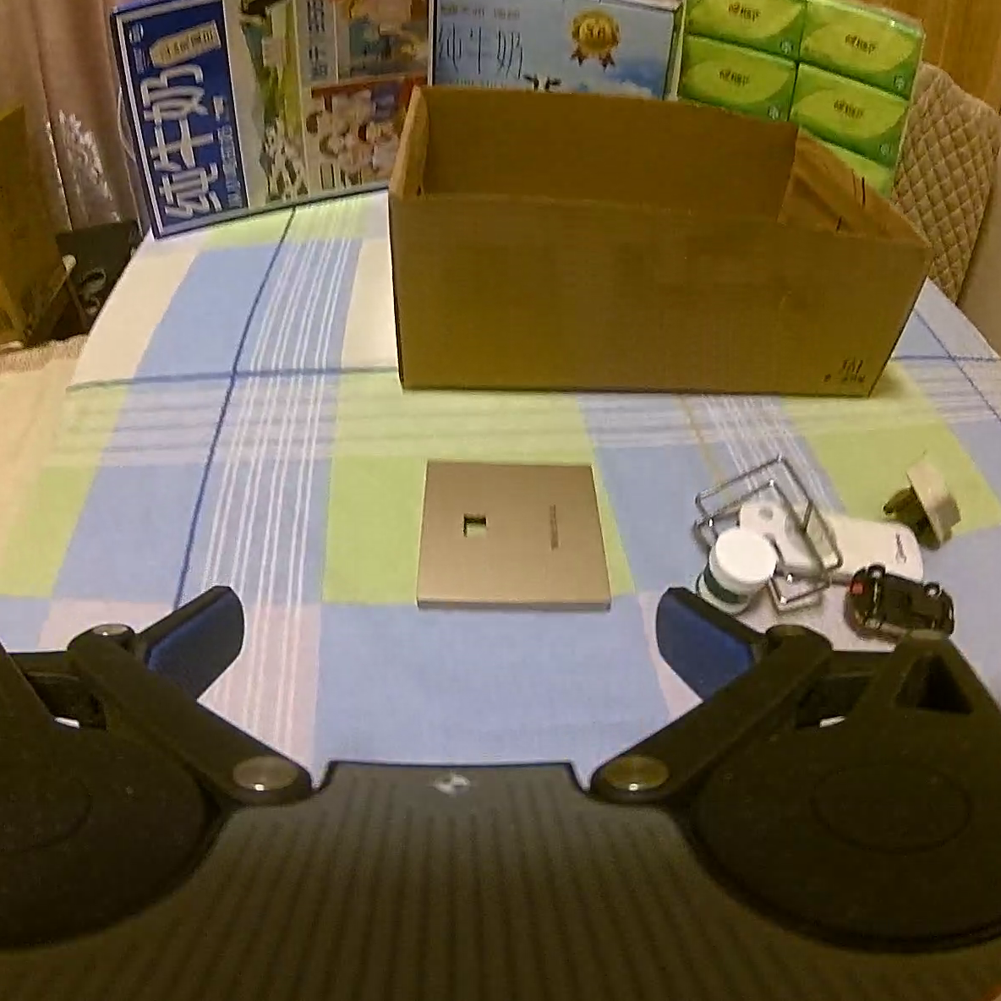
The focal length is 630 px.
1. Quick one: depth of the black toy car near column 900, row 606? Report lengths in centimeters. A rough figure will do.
25 centimeters
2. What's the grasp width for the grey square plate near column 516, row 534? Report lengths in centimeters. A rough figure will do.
9 centimeters
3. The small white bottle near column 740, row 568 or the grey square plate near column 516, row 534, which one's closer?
the small white bottle
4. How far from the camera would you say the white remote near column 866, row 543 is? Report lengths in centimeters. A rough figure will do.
28 centimeters
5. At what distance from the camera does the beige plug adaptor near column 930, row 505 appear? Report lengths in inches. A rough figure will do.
11 inches
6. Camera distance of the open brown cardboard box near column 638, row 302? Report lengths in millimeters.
334 millimeters
